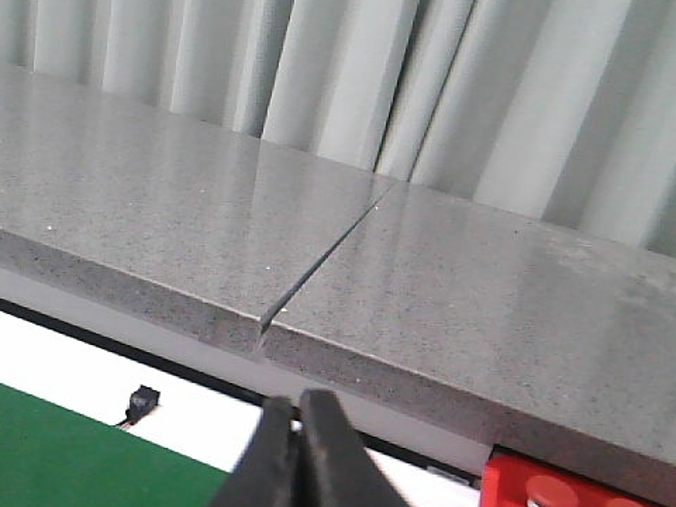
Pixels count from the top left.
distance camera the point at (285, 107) The point at (285, 107) sits about 123.1 cm away.
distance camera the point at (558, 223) The point at (558, 223) sits about 119.2 cm away.
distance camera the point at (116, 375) The point at (116, 375) sits about 65.7 cm away.
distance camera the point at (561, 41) The point at (561, 41) sits about 111.4 cm away.
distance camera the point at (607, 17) The point at (607, 17) sits about 108.7 cm away.
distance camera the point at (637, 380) The point at (637, 380) sits about 68.8 cm away.
